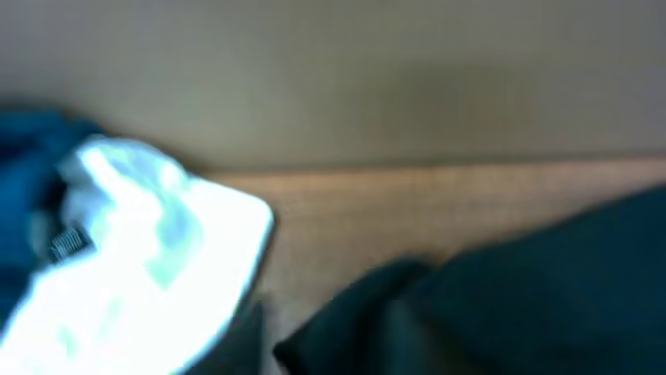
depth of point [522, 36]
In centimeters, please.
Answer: roughly 13.6 centimeters
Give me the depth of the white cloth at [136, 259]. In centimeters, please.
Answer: roughly 15.5 centimeters
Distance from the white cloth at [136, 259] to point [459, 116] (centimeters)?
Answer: roughly 17.3 centimeters
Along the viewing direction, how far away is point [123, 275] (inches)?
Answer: roughly 5.9 inches
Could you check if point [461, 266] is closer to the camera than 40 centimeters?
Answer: yes
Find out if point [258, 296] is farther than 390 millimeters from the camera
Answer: no
